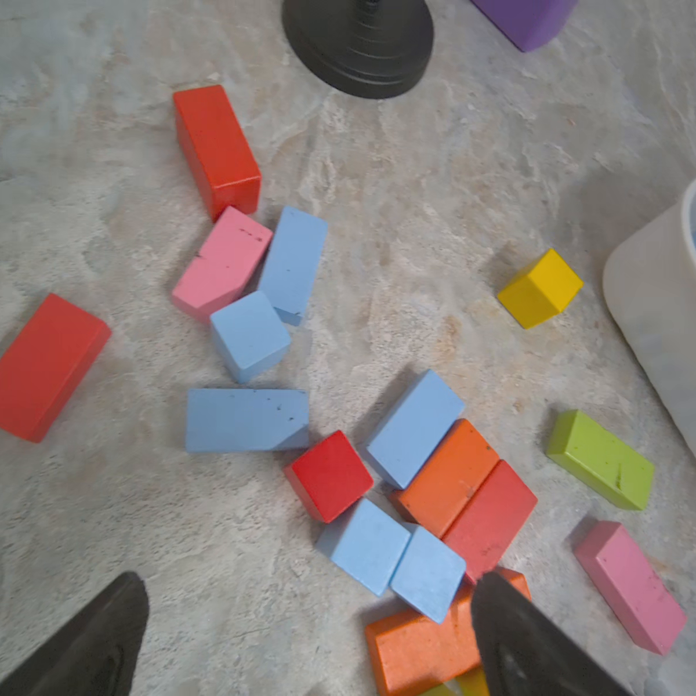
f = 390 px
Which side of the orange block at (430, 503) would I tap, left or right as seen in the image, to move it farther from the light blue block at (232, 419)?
Left.
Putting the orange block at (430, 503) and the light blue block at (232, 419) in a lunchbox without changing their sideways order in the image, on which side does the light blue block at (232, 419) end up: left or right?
Left.
